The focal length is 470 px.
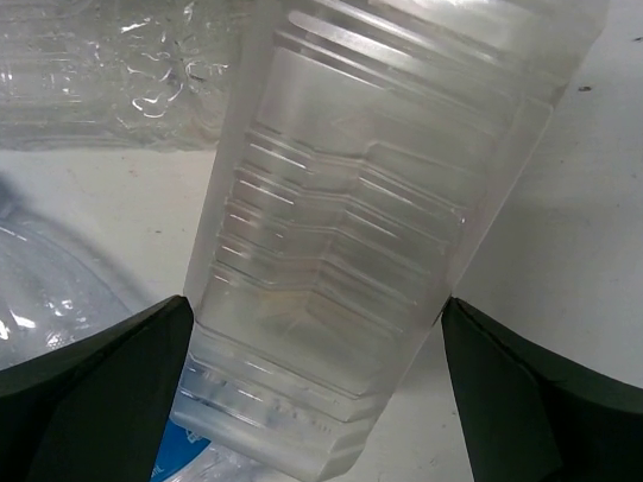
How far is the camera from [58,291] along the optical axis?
0.741 ft

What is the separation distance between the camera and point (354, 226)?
5.66 inches

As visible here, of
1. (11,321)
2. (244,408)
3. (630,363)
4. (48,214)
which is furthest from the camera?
(48,214)

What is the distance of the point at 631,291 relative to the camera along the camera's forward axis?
0.19 meters

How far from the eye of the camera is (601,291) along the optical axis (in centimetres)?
19.1

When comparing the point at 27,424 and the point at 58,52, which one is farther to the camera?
the point at 58,52

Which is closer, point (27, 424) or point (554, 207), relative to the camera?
point (27, 424)

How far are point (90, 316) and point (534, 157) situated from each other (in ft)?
0.70

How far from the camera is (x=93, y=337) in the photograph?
0.11 meters

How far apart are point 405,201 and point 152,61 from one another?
0.420 feet

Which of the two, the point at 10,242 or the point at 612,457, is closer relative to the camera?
the point at 612,457

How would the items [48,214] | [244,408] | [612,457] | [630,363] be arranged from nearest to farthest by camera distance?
[612,457] → [244,408] → [630,363] → [48,214]

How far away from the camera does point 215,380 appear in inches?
6.46

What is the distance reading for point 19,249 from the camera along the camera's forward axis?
225 millimetres

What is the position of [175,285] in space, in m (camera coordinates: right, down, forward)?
(-0.075, 0.023, 0.242)

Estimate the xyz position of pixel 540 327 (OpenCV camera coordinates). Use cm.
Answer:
(9.8, 3.9, 20.4)

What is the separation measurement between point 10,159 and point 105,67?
0.262 ft

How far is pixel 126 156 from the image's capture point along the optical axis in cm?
22.0

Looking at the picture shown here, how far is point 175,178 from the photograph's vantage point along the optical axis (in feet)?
0.72

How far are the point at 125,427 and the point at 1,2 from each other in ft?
0.65

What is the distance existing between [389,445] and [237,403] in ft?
0.40

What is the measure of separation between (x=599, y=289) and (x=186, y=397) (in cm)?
17.2

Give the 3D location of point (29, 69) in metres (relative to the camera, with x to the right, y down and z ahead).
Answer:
(-0.129, -0.076, 0.211)
